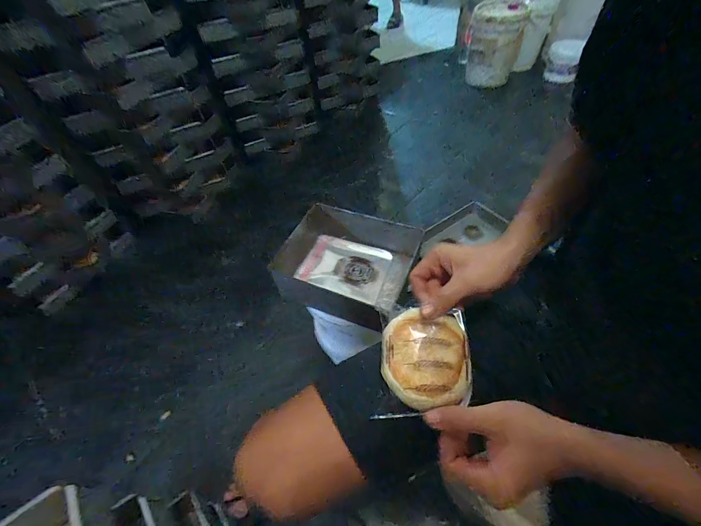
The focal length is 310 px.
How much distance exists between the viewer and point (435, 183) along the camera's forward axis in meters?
0.590

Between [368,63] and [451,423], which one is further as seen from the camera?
[368,63]

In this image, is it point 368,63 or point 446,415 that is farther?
point 368,63

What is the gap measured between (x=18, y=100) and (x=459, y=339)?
49.9cm

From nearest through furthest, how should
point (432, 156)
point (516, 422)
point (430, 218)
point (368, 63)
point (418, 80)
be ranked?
point (516, 422), point (368, 63), point (418, 80), point (432, 156), point (430, 218)

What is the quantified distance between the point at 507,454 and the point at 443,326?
0.403ft

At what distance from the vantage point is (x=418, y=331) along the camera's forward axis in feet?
1.099

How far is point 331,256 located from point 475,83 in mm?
424

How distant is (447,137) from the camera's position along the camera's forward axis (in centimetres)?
52.1

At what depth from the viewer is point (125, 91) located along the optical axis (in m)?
0.301

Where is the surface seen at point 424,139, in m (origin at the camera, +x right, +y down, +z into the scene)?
(0.122, -0.203, 0.511)

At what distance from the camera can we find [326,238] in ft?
2.449

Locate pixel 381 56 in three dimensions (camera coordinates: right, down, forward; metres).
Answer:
(0.034, -0.226, 0.339)

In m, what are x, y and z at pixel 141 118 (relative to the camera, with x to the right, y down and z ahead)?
(-0.225, -0.156, 0.334)

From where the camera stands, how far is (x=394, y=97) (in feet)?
1.364

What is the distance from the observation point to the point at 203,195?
1.543ft

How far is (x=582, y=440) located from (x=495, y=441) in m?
0.079

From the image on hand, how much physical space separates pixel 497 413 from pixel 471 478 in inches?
2.36

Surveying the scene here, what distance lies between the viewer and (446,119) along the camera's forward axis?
0.489m

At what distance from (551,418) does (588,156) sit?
276mm

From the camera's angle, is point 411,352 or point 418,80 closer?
point 411,352

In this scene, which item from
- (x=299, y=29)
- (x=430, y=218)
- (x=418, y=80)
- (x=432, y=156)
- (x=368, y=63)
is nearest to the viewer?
(x=299, y=29)

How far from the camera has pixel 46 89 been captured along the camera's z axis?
0.960 feet
